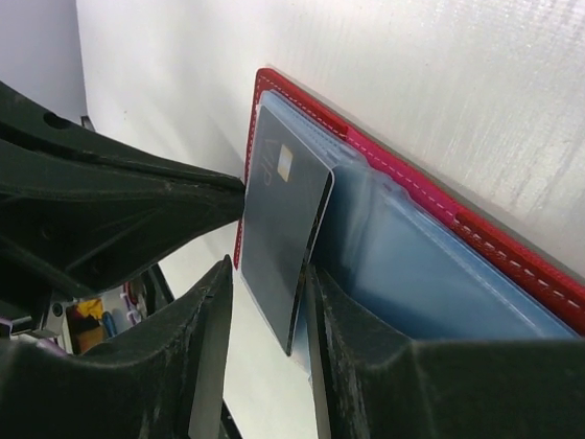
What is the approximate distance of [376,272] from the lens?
116mm

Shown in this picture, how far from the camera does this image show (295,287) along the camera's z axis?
14.7 centimetres

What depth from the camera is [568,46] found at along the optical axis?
73mm

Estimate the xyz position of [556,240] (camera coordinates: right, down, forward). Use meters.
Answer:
(0.052, 0.004, 0.081)

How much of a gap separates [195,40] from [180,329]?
0.18 meters

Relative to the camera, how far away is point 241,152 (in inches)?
7.53

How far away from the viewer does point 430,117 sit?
0.10 m

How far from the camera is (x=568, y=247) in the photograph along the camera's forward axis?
0.08m

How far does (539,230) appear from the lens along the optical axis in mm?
83

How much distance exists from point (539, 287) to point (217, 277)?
0.08 meters

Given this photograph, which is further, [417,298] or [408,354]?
[417,298]

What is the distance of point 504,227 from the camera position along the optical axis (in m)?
0.09

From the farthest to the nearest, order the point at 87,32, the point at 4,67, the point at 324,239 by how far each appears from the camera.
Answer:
the point at 4,67, the point at 87,32, the point at 324,239

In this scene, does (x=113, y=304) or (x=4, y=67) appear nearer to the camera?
(x=4, y=67)

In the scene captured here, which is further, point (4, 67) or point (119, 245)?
point (4, 67)

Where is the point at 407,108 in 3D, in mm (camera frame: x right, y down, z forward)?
(30, -29, 106)

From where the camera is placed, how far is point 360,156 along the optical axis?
118 mm

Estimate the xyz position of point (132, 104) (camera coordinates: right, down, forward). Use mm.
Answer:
(-142, -102, 357)

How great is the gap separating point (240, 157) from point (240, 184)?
20mm

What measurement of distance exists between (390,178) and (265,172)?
57 mm

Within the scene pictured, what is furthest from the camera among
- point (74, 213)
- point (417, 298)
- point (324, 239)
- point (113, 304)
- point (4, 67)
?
point (113, 304)

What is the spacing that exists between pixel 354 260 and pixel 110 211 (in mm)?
98

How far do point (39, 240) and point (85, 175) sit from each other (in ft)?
0.11
